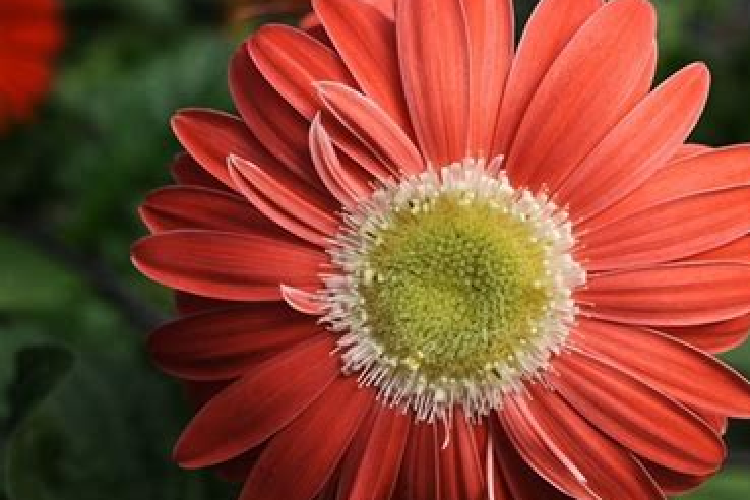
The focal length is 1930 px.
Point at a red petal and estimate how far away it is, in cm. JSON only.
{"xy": [486, 43], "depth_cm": 28.3}
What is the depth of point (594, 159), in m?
0.282
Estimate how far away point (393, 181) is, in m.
0.286
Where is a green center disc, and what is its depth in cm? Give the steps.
Location: (454, 287)
Edge pixels: (366, 316), (545, 259)
Span in the image = √((545 - 366)² + (316 - 259)²) = 188 px
Real span ≈ 2.8 cm
Distance from the camera = focal length · real span / span in the image = 1930 · 2.8 / 188 = 28.7 cm
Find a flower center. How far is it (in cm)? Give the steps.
Location: (452, 289)
Edge pixels: (350, 370), (551, 204)
Span in the image = √((551 - 350)² + (370 - 204)²) = 261 px
Real span ≈ 3.9 cm
Distance from the camera = focal length · real span / span in the image = 1930 · 3.9 / 261 = 28.8 cm
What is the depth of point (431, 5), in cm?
27.9
